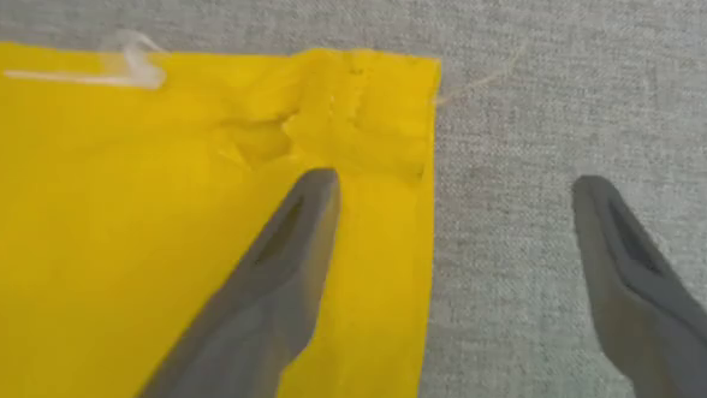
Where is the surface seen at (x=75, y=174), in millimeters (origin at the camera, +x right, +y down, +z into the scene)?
(-54, -5, 124)

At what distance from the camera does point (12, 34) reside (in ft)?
0.42

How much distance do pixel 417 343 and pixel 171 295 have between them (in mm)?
48

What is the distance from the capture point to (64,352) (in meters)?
0.12

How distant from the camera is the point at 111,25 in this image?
128 mm

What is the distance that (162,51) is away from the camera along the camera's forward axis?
12.7 centimetres

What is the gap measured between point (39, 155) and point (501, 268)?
0.10m

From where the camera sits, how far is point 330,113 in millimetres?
124

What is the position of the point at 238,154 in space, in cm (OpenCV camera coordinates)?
(-2.3, -0.9, 12.4)

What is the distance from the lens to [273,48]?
127 mm

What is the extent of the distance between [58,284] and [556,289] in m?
0.10

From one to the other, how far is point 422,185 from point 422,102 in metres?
0.02

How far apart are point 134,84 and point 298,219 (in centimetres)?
5.5

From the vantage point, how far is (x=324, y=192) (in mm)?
101

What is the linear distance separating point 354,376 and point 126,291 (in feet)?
0.15

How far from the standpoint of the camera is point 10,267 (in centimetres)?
12.2

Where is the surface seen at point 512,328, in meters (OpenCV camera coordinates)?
(0.033, 0.027, 0.123)

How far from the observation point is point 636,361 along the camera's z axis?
75 millimetres
